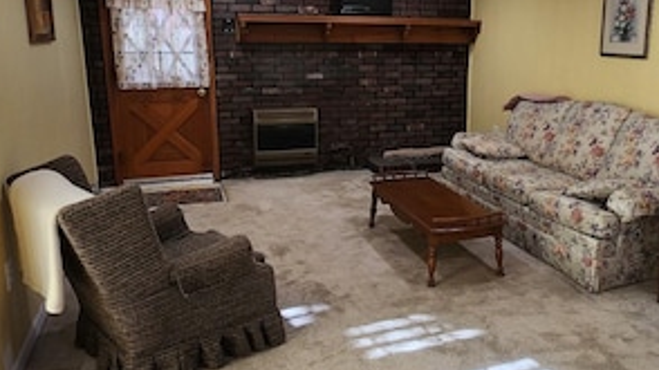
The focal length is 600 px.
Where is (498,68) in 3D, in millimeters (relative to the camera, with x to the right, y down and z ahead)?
(1798, -1227, 6056)

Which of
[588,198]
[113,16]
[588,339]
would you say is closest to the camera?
[588,339]

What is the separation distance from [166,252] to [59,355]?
25.7 inches

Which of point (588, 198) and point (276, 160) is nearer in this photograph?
point (588, 198)

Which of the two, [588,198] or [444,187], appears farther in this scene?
[444,187]

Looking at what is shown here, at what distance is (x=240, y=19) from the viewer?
18.7 feet

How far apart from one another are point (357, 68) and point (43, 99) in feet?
11.0

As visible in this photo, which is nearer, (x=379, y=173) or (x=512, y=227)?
(x=512, y=227)

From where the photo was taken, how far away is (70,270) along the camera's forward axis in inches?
104

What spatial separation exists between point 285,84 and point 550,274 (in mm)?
3516

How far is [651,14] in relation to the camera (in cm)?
393

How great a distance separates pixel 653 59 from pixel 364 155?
324 centimetres

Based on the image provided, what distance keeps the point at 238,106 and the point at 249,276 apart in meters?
3.58

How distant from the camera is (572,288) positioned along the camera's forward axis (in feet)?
11.1

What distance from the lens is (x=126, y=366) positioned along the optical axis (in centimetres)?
254

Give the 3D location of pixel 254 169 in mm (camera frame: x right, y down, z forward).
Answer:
(-737, -168, 6255)

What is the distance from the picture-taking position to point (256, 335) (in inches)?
112

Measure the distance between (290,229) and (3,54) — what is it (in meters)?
2.28

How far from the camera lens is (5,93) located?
2.86 metres

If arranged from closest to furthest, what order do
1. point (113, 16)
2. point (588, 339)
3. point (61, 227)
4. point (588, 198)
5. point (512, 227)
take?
point (61, 227) → point (588, 339) → point (588, 198) → point (512, 227) → point (113, 16)

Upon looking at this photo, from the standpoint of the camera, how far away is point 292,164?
6.25 metres

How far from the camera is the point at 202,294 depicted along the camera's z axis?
2.64m

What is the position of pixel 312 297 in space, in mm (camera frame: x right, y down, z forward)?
(-76, 630, 3414)
